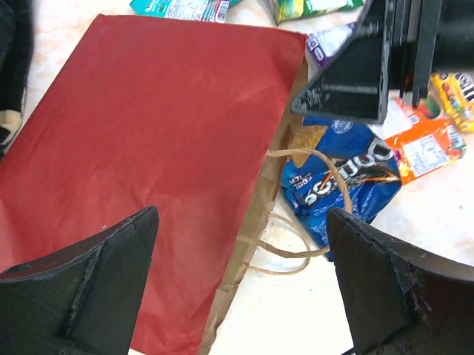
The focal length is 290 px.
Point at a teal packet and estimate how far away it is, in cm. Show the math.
Position in the image: (198, 10)
Edge pixels: (135, 11), (227, 11)
Apparent size = 227 − 135 = 92 px
Physical size ≈ 15.3 cm
Depth = focal length × physical size ÷ apparent size = 290 × 15.3 ÷ 92 = 48.2 cm
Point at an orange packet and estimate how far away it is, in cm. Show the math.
Position in the image: (424, 140)
Edge pixels: (396, 98), (437, 168)
Apparent size = √((437 − 396)² + (168 − 98)²) = 81 px
Physical size ≈ 12.1 cm
Depth = focal length × physical size ÷ apparent size = 290 × 12.1 ÷ 81 = 43.3 cm
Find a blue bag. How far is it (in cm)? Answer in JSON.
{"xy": [364, 159], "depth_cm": 35.2}
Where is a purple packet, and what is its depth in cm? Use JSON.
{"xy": [323, 44], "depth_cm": 46.7}
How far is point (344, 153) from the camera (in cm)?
37.2
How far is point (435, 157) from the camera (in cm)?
42.5
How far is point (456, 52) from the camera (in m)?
0.193
